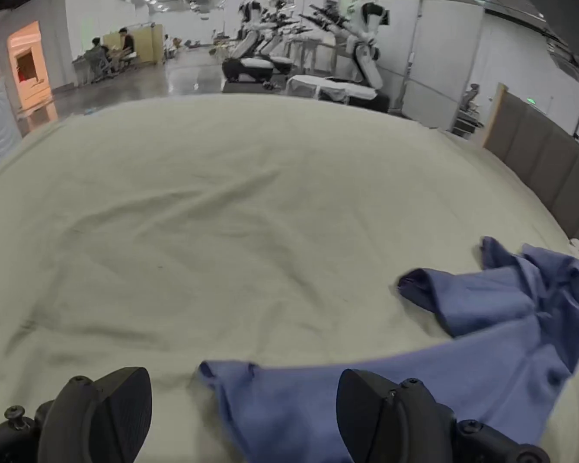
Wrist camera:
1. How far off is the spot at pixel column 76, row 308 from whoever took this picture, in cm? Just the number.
14.2
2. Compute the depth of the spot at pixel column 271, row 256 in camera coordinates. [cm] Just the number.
22.4
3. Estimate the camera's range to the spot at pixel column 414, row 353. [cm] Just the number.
16.9
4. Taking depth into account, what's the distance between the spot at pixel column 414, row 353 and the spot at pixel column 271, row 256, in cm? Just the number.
15.1
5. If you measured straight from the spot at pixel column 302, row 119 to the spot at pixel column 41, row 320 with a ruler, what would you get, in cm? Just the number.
60.8
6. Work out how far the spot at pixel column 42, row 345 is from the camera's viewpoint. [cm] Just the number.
10.9
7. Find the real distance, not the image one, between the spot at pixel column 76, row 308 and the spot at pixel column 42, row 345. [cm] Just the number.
4.6
